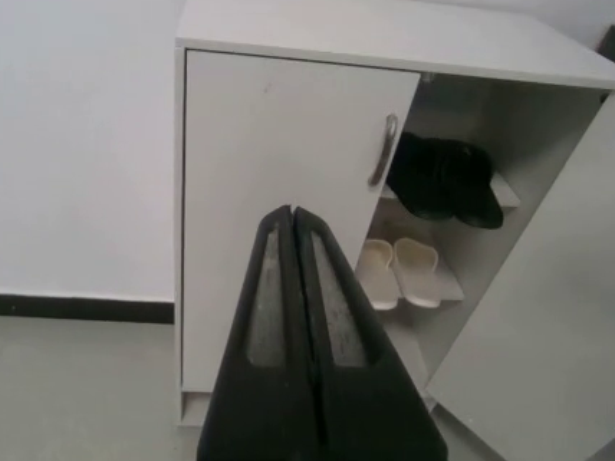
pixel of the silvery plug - not in view
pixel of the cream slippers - [400, 270]
